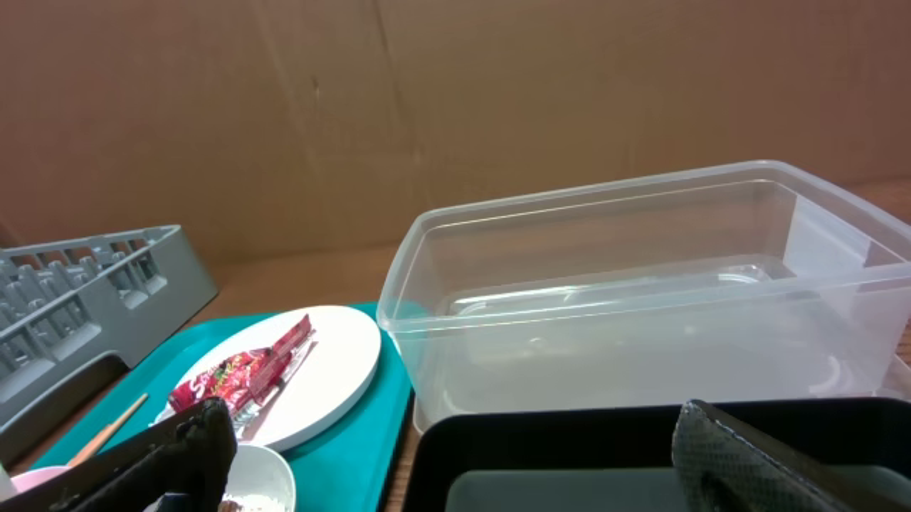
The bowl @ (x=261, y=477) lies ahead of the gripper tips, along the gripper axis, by thirteen centimetres.
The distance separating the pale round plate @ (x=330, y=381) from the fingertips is thirty-two centimetres.
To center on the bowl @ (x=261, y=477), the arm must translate left.
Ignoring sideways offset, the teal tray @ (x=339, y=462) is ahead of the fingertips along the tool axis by sixteen centimetres.
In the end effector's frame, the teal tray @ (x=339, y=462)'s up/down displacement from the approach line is twenty centimetres down.
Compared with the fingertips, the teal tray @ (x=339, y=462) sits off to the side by eight centimetres left.
